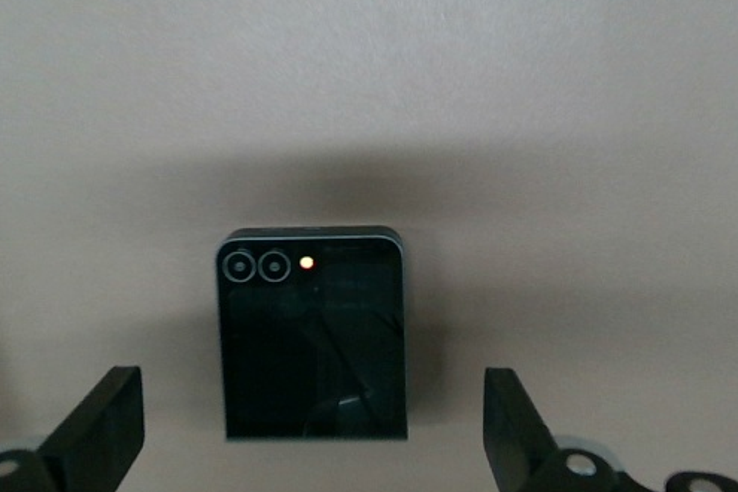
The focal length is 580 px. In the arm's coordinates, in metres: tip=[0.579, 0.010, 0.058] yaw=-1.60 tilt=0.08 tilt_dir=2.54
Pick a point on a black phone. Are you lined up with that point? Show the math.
Black phone: pixel (310, 297)
Where the gripper would land: (327, 314)
Error right in the picture ≈ -0.006 m
Error up in the picture ≈ 0.007 m
Picture right, in the arm's axes = (cos(yaw), sin(yaw)) = (cos(-1.60), sin(-1.60)) = (-0.029, -1.000)
Picture up, in the arm's axes = (-sin(yaw), cos(yaw)) = (1.000, -0.029)
Move = error right · picture right + error up · picture up = -0.006 · (-0.029, -1.000) + 0.007 · (1.000, -0.029) = (0.007, 0.006) m
New position = tip + move = (0.579, 0.010) + (0.007, 0.006) = (0.586, 0.016) m
Distance to move = √(0.007² + 0.006²) = 0.009 m
Lined up (within 0.02 m)? 0.009 < 0.02, so yes
